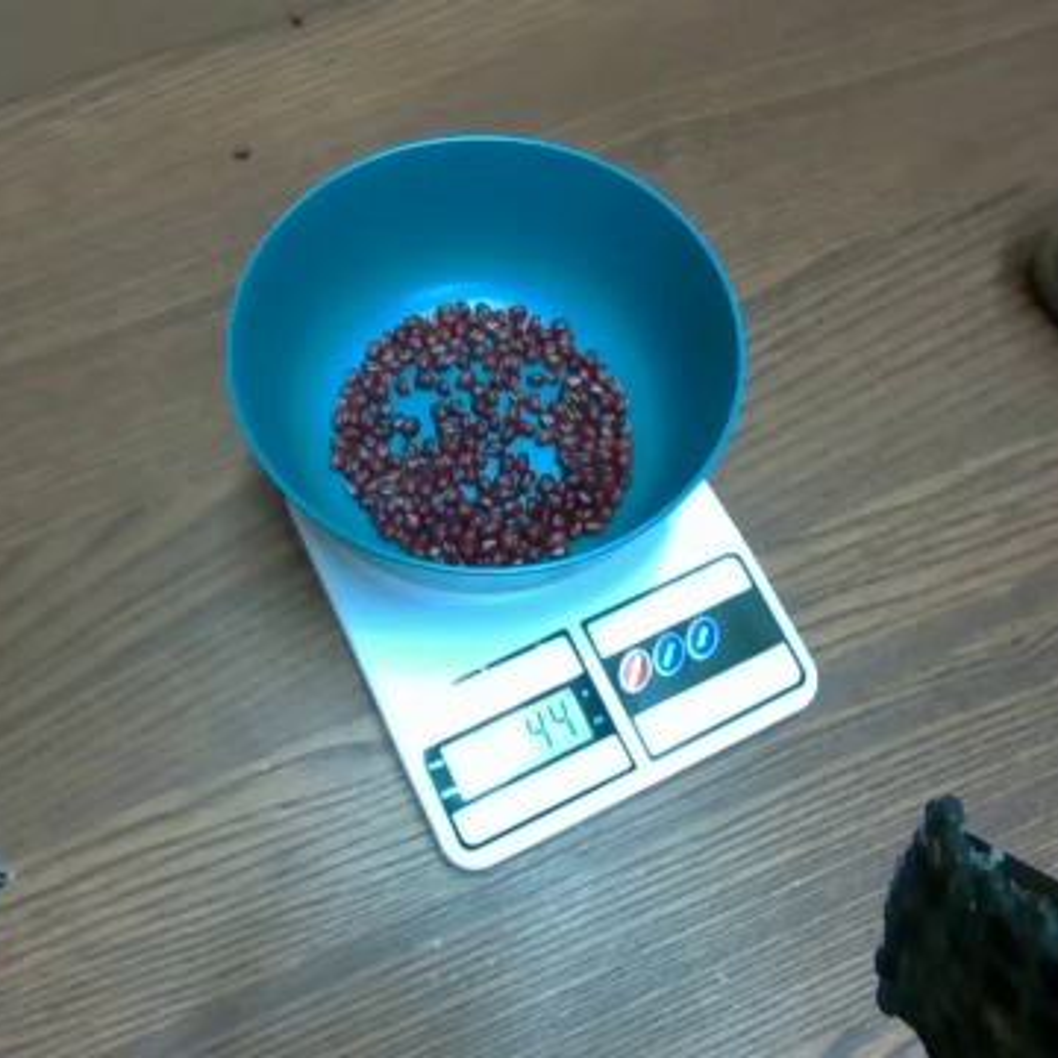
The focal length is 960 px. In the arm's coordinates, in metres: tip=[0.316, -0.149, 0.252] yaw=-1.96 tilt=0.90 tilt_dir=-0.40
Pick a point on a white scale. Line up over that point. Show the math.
White scale: at (559, 689)
Going straight down, the gripper lands at: (440, 948)
Offset right in the picture ≈ 0.041 m
Offset up in the picture ≈ 0.086 m
Picture right, in the arm's axes = (cos(yaw), sin(yaw)) = (cos(-1.96), sin(-1.96)) = (-0.379, -0.925)
Picture up, in the arm's axes = (-sin(yaw), cos(yaw)) = (0.925, -0.379)
Move = offset right × picture right + offset up × picture up = 0.041 × (-0.379, -0.925) + 0.086 × (0.925, -0.379) = (0.064, -0.071) m
New position = tip + move = (0.316, -0.149) + (0.064, -0.071) = (0.380, -0.220) m
Length of the move = √(0.064² + (-0.071)²) = 0.096 m
Lined up before the move (within 0.02 m)? 0.096 ≥ 0.02, so no
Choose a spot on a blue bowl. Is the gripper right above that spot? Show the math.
Blue bowl: at (468, 218)
Going straight down, the gripper lands at: (440, 948)
Offset right in the picture ≈ 0.008 m
Offset up in the picture ≈ 0.252 m
Picture right, in the arm's axes = (cos(yaw), sin(yaw)) = (cos(-1.96), sin(-1.96)) = (-0.379, -0.925)
Picture up, in the arm's axes = (-sin(yaw), cos(yaw)) = (0.925, -0.379)
Move = offset right × picture right + offset up × picture up = 0.008 × (-0.379, -0.925) + 0.252 × (0.925, -0.379) = (0.230, -0.103) m
New position = tip + move = (0.316, -0.149) + (0.230, -0.103) = (0.546, -0.252) m
Length of the move = √(0.230² + (-0.103)²) = 0.252 m
Lined up (within 0.02 m)? 0.252 ≥ 0.02, so no
